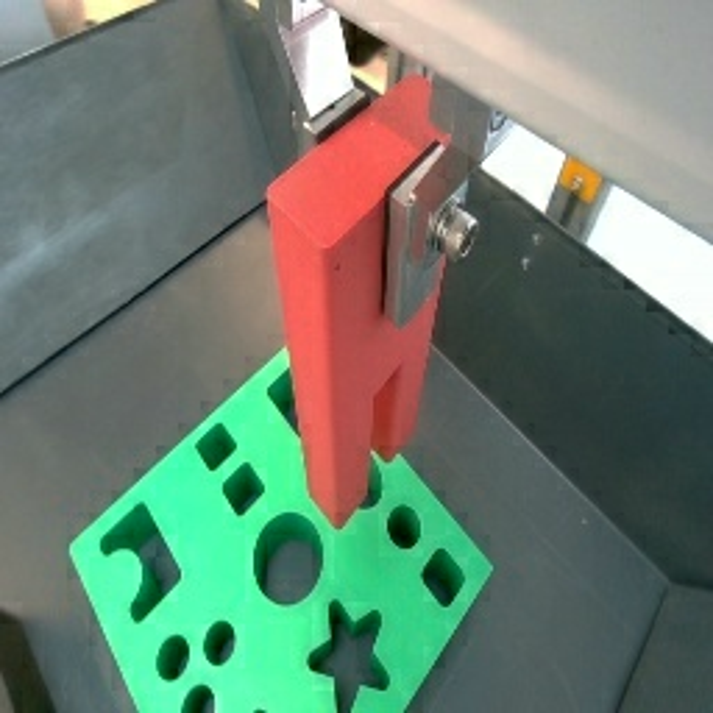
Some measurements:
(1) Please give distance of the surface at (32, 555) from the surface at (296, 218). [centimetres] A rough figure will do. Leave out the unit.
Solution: 40
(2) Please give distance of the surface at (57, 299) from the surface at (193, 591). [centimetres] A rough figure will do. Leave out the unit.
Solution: 30
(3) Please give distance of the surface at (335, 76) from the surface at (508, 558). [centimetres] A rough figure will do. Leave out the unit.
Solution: 36
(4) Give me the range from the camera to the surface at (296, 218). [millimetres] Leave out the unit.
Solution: 108
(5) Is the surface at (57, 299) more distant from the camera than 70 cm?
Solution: nope
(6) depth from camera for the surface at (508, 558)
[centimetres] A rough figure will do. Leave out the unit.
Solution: 38
